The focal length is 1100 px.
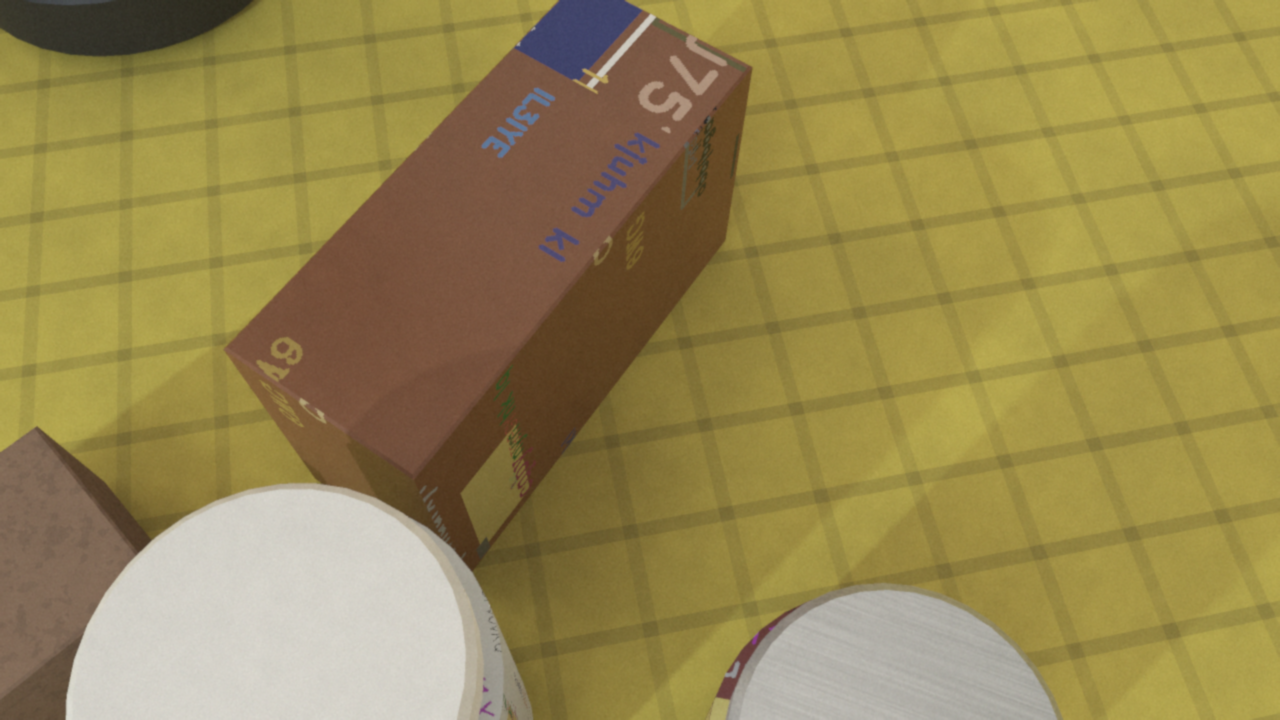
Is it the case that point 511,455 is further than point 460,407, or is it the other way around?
point 511,455

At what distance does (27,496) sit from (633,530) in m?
0.172

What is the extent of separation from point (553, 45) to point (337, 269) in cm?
9.1

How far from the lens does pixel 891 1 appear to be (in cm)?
44.8

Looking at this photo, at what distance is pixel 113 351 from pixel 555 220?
18.0 cm

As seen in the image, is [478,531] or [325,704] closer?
[325,704]

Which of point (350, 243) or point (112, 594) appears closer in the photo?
point (112, 594)

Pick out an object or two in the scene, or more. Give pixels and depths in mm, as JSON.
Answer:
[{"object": "box", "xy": [506, 271], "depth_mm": 280}]

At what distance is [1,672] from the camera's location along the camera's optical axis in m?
0.278

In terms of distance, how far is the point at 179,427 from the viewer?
35.9cm

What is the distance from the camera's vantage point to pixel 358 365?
0.879ft

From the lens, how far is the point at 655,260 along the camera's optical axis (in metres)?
0.331

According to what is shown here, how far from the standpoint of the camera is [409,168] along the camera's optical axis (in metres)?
0.294

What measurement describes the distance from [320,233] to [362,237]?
0.387 ft

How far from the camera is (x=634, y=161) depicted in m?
0.296

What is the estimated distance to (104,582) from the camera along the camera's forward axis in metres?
0.289

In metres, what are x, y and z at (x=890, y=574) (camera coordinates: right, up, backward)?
(0.078, -0.067, -0.341)

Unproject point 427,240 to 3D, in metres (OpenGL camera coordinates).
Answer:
(-0.055, 0.031, -0.284)
